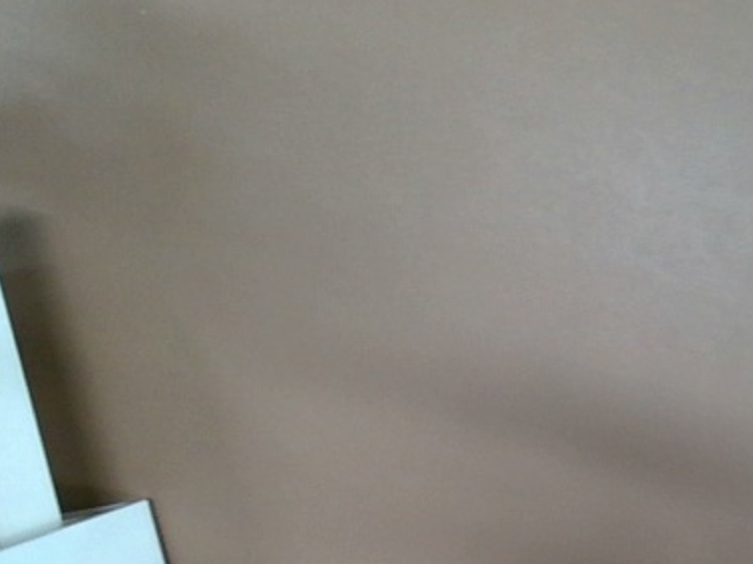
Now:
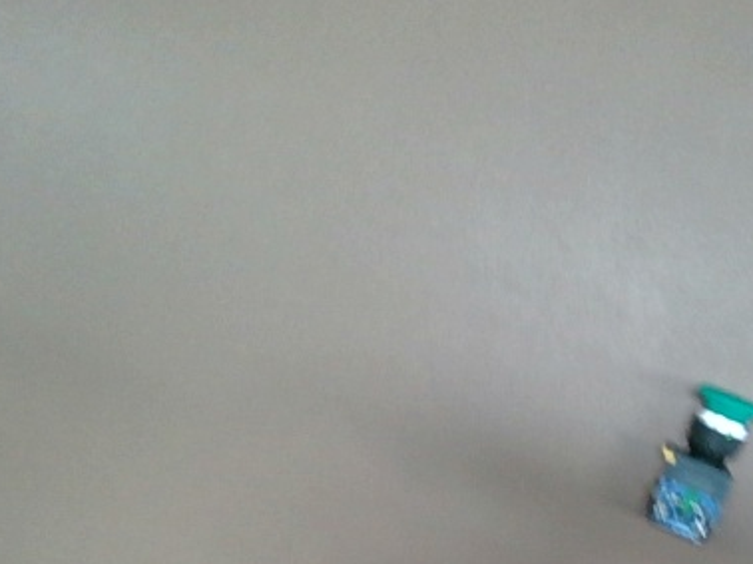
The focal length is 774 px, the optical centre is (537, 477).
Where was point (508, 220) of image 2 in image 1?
[743, 127]
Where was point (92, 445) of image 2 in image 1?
[365, 374]
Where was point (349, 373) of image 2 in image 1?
[599, 285]
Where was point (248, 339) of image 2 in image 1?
[502, 264]
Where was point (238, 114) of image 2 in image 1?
[481, 56]
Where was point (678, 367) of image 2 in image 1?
out of view
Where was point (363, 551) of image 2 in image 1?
[619, 445]
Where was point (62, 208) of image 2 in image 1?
[324, 162]
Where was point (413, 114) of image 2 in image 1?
[647, 37]
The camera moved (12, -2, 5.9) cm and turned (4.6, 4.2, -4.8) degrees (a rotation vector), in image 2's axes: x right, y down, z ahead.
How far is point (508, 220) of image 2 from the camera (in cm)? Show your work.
In image 1: (743, 127)
Lens distortion: small
Corrected for the turn = (743, 127) rotated by (-4.6, -4.2, 4.8) degrees = (702, 220)
Parallax in x = 702 − 508 = 194 px
Pixels from centre = 702 − 537 = 165 px
Depth = (focal length × move right − pixels from centre × move ahead) / parallax = (774 × 12 − 165 × 5.9) / 194 = (9288 − 973.5) / 194 = 8314.5 / 194 = 42.9 cm
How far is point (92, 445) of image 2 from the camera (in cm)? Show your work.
In image 1: (365, 374)
Lens distortion: small
Corrected for the turn = (365, 374) rotated by (-4.6, -4.2, 4.8) degrees = (313, 419)
Parallax in x = 313 − 92 = 221 px
Pixels from centre = 313 − 537 = -224 px
Depth = (focal length × move right − pixels from centre × move ahead) / parallax = (774 × 12 − (-224) × 5.9) / 221 = (9288 − (-1321.6)) / 221 = 10609.6 / 221 = 48.0 cm
